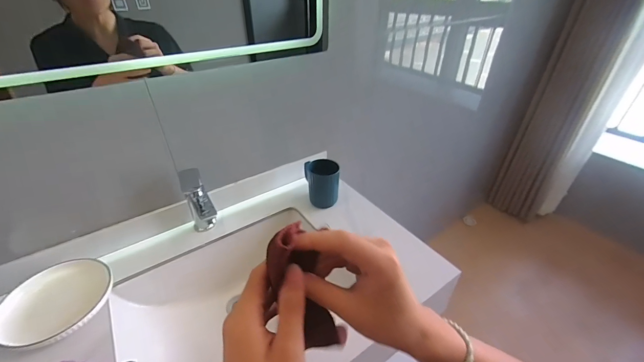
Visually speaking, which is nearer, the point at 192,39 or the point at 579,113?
the point at 579,113

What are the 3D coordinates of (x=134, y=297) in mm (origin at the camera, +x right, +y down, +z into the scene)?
(-435, 270, 684)

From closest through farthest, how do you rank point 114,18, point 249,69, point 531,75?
point 249,69 → point 114,18 → point 531,75

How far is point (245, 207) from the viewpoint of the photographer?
2.586 feet

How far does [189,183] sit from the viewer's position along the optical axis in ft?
2.172

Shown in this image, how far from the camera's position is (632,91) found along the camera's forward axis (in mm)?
1343

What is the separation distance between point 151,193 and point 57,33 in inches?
31.57

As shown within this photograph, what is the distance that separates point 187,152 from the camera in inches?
34.70

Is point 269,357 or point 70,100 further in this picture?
point 70,100

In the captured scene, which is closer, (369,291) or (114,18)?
(369,291)

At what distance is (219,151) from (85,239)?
40.3 cm

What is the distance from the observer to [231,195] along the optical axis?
86.5 centimetres

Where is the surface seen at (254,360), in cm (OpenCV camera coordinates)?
(-5.0, 13.2, 21.7)

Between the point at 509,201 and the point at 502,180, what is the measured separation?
0.161 meters

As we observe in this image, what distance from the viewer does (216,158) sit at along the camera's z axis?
0.921m

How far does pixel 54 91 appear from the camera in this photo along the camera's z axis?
0.656 metres

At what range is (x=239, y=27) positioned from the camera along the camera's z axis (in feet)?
7.337

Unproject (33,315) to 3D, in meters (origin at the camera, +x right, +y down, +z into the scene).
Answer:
(-0.509, 0.238, 0.521)

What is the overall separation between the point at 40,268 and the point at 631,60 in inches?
80.20

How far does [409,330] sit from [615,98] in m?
1.818

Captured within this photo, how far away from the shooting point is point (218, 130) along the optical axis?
2.958 ft

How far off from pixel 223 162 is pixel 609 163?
6.539 ft

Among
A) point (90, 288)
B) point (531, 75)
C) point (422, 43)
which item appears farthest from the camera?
point (422, 43)
